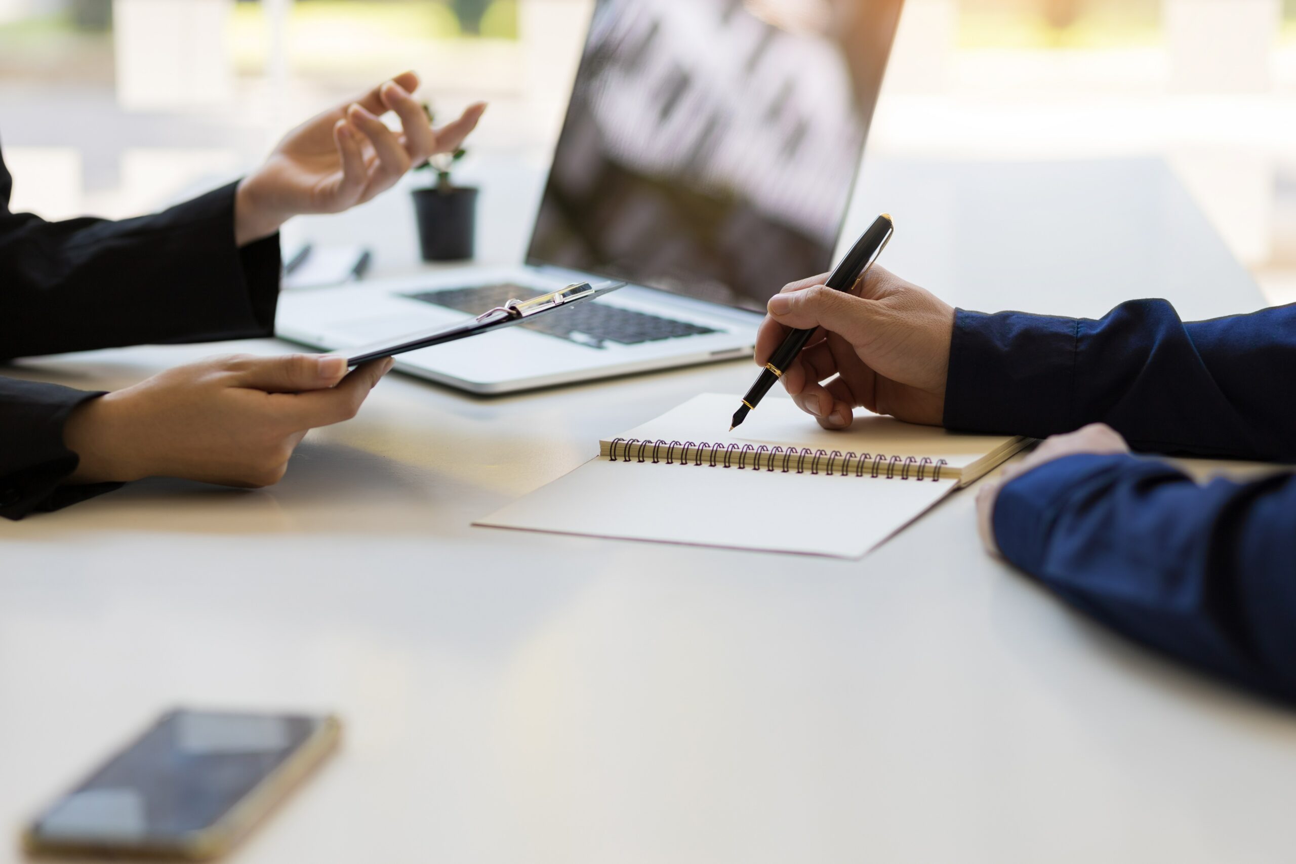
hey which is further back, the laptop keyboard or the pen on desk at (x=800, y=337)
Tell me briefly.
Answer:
The farther one is the laptop keyboard.
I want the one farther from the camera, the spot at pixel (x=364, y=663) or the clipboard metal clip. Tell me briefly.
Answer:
The clipboard metal clip is the farther one.
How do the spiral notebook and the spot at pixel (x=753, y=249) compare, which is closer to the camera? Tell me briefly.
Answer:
The spiral notebook.
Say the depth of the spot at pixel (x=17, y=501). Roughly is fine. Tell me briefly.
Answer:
It's about 96 centimeters away.
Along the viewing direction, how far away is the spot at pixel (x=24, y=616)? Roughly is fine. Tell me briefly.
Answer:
That's 83 centimeters.
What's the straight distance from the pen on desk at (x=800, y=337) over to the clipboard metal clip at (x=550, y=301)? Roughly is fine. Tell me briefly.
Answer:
Close to 15 centimeters.
